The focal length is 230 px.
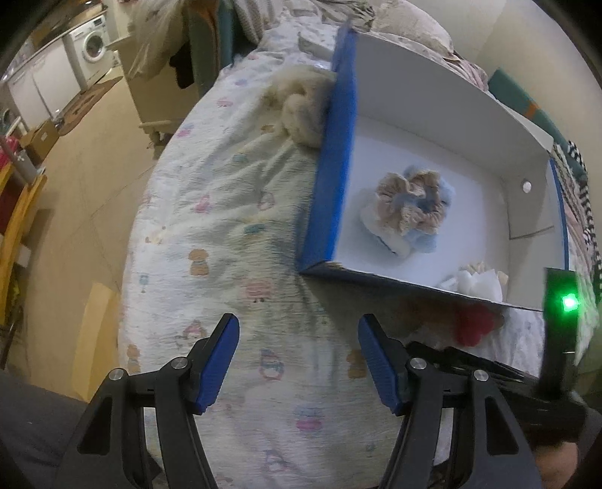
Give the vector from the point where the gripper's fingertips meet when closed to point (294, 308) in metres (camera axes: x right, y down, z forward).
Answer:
(-0.004, 0.011, 0.071)

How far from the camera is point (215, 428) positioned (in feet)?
0.481

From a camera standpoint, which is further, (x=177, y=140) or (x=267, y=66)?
(x=267, y=66)

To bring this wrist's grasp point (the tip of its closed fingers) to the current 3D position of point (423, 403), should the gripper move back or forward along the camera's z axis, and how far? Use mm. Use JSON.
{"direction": "back", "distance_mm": 77}

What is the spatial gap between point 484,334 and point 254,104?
43.3cm

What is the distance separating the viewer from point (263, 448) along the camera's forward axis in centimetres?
14.6

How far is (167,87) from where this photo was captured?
0.538 metres

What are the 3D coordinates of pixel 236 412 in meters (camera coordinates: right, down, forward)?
(-0.052, 0.131, 0.157)

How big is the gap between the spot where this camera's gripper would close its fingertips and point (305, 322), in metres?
0.072

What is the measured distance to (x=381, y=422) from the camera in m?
0.167

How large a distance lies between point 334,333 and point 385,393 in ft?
0.430

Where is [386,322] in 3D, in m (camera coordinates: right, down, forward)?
(0.086, 0.066, 0.211)

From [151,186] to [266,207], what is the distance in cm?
14.9

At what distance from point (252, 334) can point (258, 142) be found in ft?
0.735

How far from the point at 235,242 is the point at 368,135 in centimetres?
20.7

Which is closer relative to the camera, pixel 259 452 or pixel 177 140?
pixel 259 452

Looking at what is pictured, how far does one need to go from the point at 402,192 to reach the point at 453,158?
0.626ft

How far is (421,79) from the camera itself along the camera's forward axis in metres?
0.171

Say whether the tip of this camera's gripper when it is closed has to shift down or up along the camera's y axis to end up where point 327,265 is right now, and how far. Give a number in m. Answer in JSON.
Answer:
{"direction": "up", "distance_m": 0.030}

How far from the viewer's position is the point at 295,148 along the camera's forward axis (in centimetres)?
26.7

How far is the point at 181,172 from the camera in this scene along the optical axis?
240 millimetres

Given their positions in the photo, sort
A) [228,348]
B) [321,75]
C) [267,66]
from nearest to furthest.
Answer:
[228,348] → [321,75] → [267,66]

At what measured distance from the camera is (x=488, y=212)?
260 millimetres

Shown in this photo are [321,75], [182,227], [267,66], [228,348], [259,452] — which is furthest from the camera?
[267,66]

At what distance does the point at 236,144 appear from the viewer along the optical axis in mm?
257

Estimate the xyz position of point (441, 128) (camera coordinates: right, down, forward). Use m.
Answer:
(0.191, -0.171, 0.233)

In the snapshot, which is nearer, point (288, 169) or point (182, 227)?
point (182, 227)
